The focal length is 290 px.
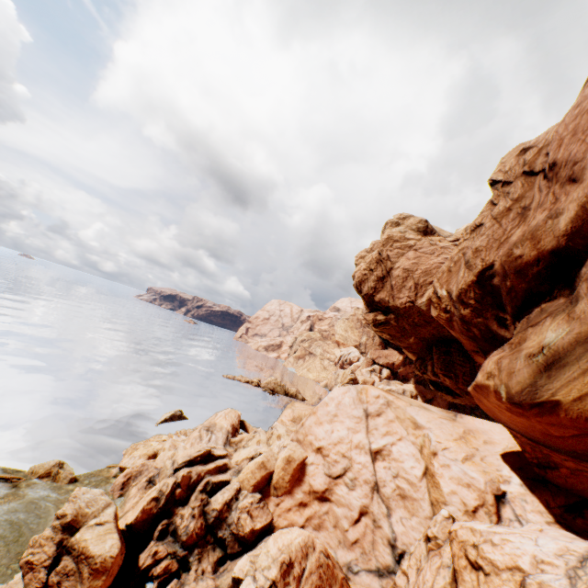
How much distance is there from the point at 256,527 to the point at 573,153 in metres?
17.9

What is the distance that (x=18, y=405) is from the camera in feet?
77.9

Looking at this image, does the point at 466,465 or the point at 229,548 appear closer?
the point at 466,465

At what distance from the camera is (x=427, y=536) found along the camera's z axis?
34.3ft

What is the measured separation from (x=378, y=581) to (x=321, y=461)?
4.63 metres

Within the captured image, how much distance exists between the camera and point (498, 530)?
8.20 m

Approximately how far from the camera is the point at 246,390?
53000 millimetres

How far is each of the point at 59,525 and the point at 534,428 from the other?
1681cm

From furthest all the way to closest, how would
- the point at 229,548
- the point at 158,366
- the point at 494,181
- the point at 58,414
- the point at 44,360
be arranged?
the point at 158,366 > the point at 44,360 > the point at 58,414 > the point at 494,181 > the point at 229,548

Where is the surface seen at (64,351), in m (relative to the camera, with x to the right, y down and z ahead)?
(-32.11, 8.04, 41.19)

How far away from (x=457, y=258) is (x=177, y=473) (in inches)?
670

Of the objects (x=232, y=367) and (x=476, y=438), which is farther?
(x=232, y=367)

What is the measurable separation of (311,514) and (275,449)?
3.52 metres

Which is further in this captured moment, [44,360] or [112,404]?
[44,360]

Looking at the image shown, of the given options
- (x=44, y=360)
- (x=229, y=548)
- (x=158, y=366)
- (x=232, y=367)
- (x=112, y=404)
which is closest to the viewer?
(x=229, y=548)

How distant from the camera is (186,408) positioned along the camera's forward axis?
34875 mm

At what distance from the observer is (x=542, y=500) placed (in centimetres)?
970

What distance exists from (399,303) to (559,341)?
116ft

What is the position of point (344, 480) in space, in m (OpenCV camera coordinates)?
(2.37, 8.64, 13.65)

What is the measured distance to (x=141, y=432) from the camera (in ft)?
85.2

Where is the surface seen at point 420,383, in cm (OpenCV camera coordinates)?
(3352, 2377, 7800)

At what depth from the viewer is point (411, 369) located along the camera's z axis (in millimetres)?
79750

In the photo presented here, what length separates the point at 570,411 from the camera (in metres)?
7.38
